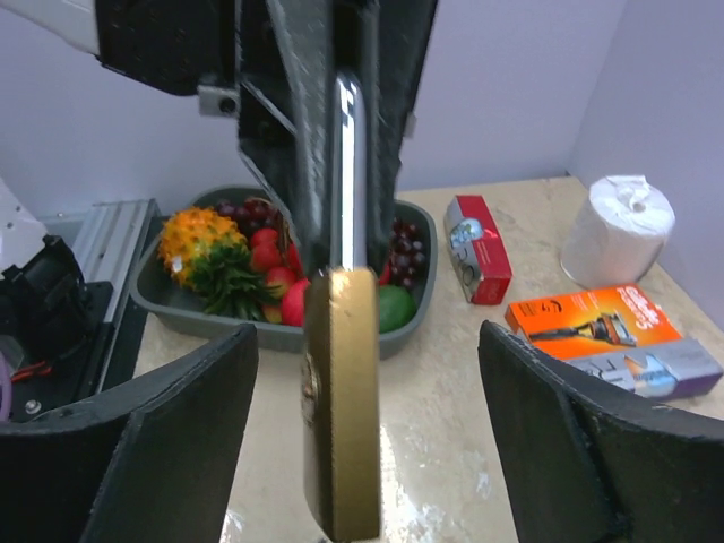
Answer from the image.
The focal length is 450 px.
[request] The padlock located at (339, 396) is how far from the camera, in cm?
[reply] Maybe 8.2 cm.
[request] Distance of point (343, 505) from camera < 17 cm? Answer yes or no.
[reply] yes
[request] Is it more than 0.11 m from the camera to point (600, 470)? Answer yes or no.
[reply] no
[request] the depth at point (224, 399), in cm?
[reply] Close to 11.5 cm.
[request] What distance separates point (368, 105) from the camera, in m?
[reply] Depth: 0.102 m.
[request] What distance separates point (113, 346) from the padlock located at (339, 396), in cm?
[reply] Roughly 53.9 cm in a straight line.
